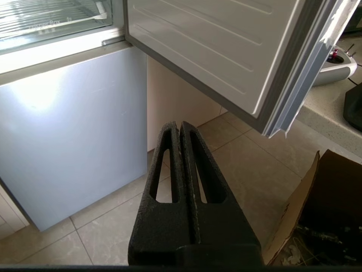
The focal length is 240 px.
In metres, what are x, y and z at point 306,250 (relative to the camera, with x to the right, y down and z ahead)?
(0.579, 0.532, 1.197)

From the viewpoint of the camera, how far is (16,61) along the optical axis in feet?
2.196

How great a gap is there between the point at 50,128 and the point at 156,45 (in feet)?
1.476

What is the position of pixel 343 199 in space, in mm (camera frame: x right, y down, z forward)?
(744, 294, 1208)

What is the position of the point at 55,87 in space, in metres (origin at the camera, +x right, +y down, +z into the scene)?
(-0.389, -0.151, 0.726)

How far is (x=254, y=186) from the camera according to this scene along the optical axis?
1.412 meters

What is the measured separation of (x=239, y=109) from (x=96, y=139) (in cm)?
61.6

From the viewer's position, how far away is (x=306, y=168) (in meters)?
1.537

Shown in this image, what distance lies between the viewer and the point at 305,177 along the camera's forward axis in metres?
1.179

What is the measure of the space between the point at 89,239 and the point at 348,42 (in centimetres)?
125.7

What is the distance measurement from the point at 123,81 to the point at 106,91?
7.2 centimetres

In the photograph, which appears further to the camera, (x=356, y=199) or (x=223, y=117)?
(x=223, y=117)

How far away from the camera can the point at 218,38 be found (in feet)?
1.744

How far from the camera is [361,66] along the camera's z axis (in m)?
0.709

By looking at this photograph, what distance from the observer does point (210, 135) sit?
5.473ft

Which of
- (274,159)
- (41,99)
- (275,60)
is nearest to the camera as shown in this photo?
(275,60)

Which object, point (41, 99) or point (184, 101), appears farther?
point (184, 101)

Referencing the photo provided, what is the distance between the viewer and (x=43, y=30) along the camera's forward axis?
71.2 cm

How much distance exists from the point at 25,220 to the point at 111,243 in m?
0.418

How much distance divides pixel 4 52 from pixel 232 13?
61.9cm

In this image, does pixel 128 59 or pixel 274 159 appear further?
pixel 274 159

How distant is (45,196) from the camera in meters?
0.967

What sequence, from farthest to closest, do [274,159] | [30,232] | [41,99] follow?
[274,159]
[30,232]
[41,99]
